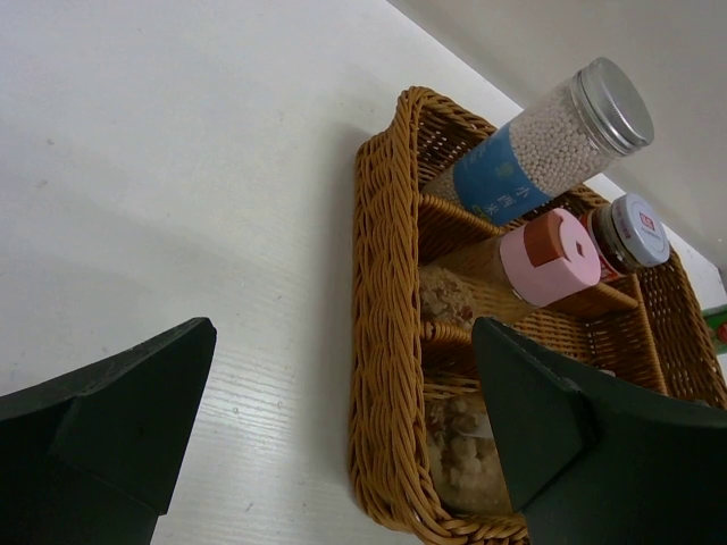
The distance separating the short red-lidded jar at [631, 227] and the spot at [149, 517] is roughly 0.365 m.
Given the pink-capped bottle at [548, 256] and the short red-lidded jar at [631, 227], the farther one from the lens is the short red-lidded jar.
Looking through the camera, the spot at [48, 491] is about 0.073 m away.
